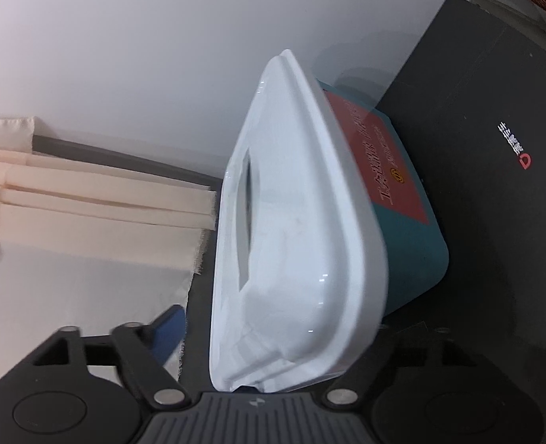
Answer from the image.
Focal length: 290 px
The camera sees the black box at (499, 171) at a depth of 18.0 centimetres.
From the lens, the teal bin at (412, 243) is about 20.3 centimetres away.
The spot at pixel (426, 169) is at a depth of 27.1 centimetres.
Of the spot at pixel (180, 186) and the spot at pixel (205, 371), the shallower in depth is the spot at pixel (205, 371).
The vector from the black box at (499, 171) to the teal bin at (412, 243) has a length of 9.8 centimetres.
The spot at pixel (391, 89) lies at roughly 35.0 centimetres from the camera.
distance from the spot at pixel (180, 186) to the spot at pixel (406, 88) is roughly 36.3 centimetres
